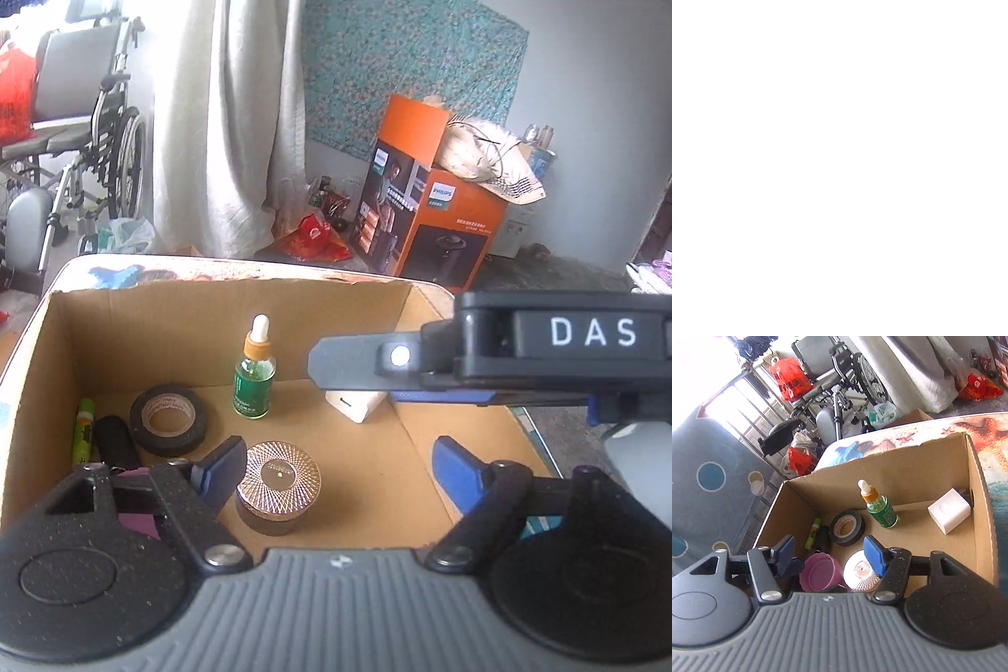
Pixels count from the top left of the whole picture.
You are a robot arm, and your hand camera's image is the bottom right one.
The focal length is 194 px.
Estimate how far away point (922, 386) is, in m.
0.911
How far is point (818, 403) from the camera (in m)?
1.405
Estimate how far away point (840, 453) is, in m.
0.526
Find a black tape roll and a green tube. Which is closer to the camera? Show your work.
Black tape roll: pixel (847, 527), depth ≈ 33.7 cm
Green tube: pixel (813, 534), depth ≈ 37.4 cm
Depths: 33.7 < 37.4
Answer: black tape roll
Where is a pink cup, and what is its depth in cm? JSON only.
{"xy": [821, 571], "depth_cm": 31.4}
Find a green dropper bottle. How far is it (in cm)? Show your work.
Location: (880, 508)
Edges: (866, 508), (886, 497)
Size in pixels = √((886 − 866)² + (508 − 497)²) = 23 px
True size ≈ 3.3 cm
Depth = focal length × true size / size in pixels = 194 × 3.3 / 23 = 27.8 cm
